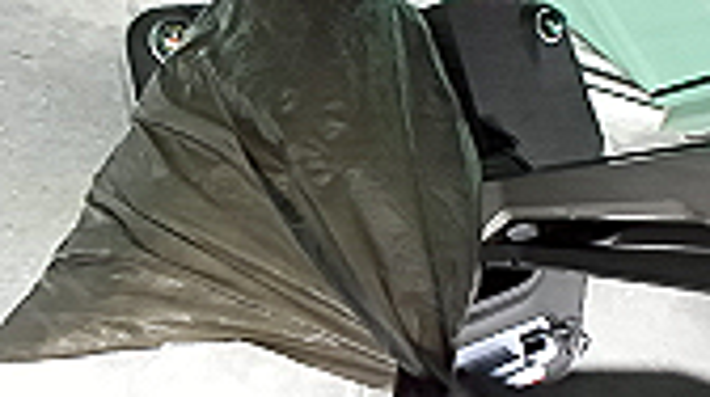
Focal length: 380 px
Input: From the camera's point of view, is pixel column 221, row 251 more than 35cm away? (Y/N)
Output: N
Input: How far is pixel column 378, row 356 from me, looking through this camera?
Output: 14.9cm
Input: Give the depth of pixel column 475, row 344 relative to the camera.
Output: 48.4cm
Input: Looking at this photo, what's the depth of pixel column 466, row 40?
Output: 55.8cm
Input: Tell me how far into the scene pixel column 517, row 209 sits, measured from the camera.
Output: 28.6cm
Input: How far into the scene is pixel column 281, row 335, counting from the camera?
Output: 15.7cm
